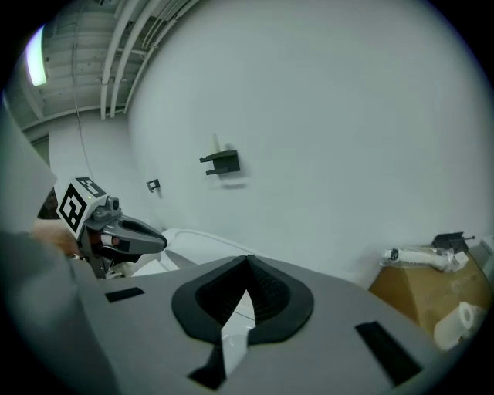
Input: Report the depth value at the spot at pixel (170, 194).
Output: 103.6 cm
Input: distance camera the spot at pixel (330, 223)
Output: 42.2 cm
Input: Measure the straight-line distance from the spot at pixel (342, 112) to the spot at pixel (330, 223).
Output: 41.8 cm
